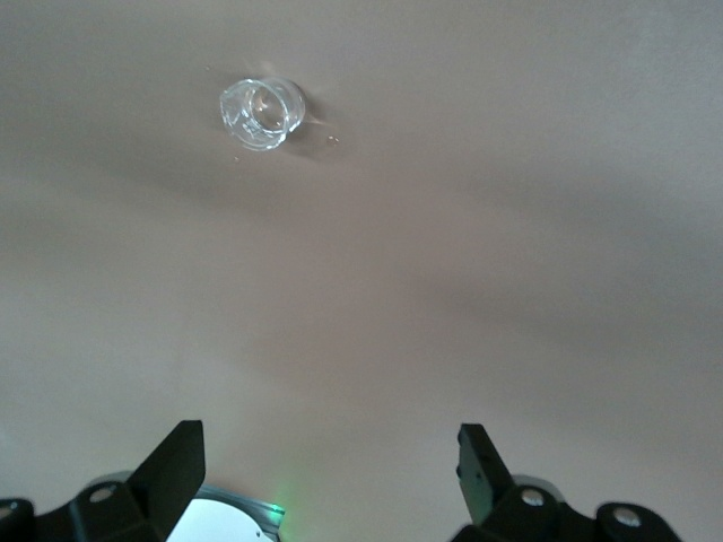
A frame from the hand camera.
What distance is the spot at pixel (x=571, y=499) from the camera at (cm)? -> Its depth is about 54.7 centimetres.
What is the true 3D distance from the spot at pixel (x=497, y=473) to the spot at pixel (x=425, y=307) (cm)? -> Approximately 32.1 centimetres.
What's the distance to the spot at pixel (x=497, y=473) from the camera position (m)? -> 0.116 metres or so.
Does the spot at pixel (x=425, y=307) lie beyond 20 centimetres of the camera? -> yes
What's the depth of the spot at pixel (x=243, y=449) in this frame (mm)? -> About 572 millimetres.
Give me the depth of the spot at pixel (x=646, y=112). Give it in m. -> The spot at pixel (x=646, y=112) sits about 0.331 metres away.
